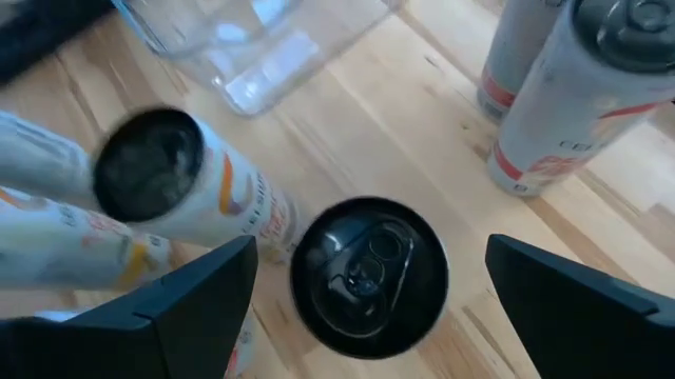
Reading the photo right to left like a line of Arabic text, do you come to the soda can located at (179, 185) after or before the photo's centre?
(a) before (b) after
(b) after
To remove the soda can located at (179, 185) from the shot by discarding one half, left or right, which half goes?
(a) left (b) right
(a) left
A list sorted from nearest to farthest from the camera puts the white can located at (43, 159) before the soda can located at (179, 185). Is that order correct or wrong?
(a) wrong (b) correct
(a) wrong
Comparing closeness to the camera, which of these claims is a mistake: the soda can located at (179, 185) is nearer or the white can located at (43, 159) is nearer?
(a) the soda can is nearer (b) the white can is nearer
(b) the white can is nearer
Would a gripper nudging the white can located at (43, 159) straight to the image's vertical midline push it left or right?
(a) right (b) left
(a) right
